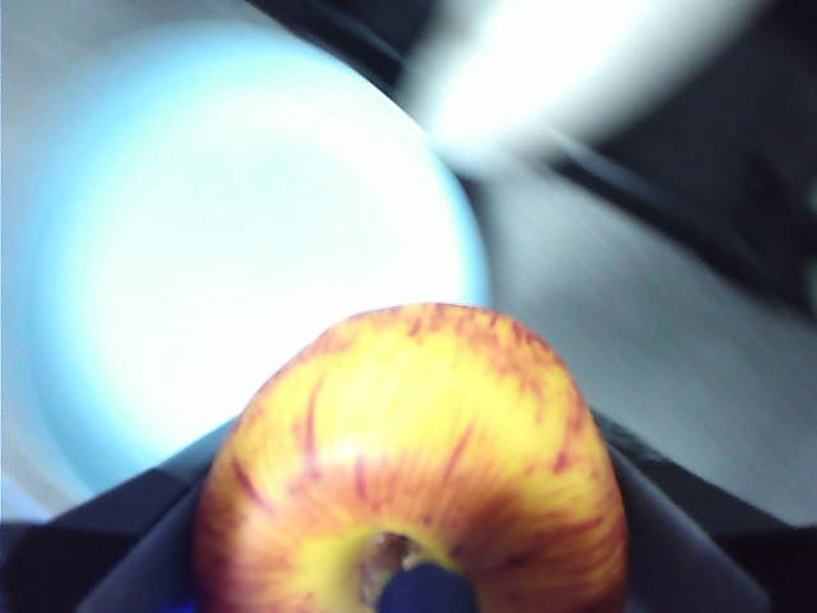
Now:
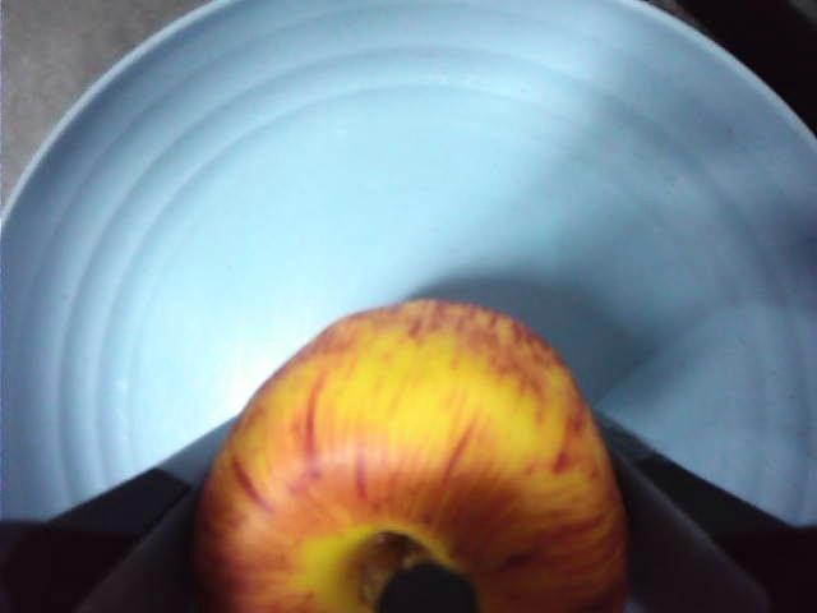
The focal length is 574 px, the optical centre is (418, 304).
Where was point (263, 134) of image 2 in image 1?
[141, 158]
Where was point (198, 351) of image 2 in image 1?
[118, 277]
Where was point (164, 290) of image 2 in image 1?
[96, 248]
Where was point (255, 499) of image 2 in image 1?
moved
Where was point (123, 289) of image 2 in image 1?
[73, 249]
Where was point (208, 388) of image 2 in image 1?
[126, 296]
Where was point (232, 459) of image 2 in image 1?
on the gripper
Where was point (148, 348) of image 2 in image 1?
[90, 280]
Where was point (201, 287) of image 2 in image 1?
[117, 244]
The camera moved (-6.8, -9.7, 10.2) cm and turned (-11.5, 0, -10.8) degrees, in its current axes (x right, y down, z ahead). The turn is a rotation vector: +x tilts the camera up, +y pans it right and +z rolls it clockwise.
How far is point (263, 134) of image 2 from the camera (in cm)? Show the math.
Match in image 1: (141, 158)
Lens distortion: small
Without the rotation = (141, 158) rotated by (11.5, 0, 10.8) degrees = (164, -28)
Disparity in y = -28 - 134 = -162 px
Pixels from centre = -28 - 304 = -332 px
Depth = (focal length * move down - pixels from centre * move ahead) / disparity = (574 * (-9.7) - (-332) * 10.2) / (-162) = (-5567.8 - (-3386.4)) / (-162) = -2181.4 / (-162) = 13.5 cm
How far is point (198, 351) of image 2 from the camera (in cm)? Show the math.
Match in image 1: (118, 277)
Lens distortion: small
Without the rotation = (118, 277) rotated by (11.5, 0, 10.8) degrees = (128, 100)
Disparity in y = 100 - 351 = -251 px
Pixels from centre = 100 - 304 = -204 px
Depth = (focal length * move down - pixels from centre * move ahead) / disparity = (574 * (-9.7) - (-204) * 10.2) / (-251) = (-5567.8 - (-2080.8)) / (-251) = -3487 / (-251) = 13.9 cm
